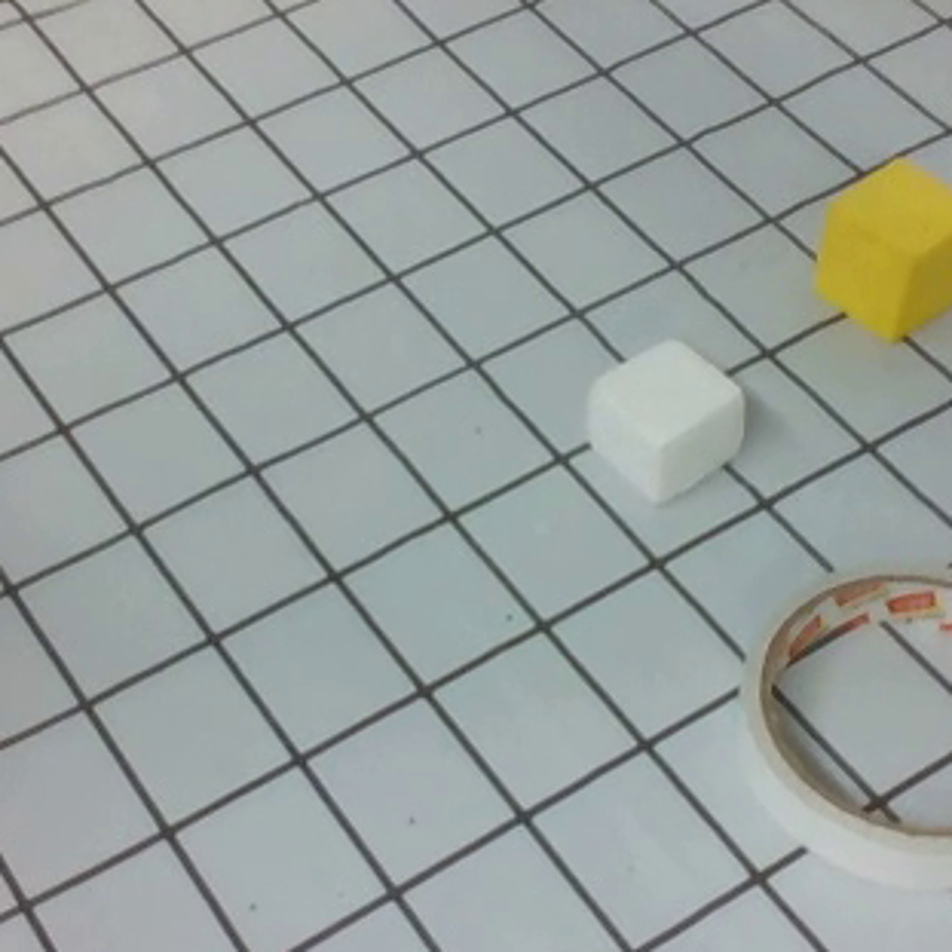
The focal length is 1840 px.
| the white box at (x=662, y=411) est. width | 4.1 centimeters |
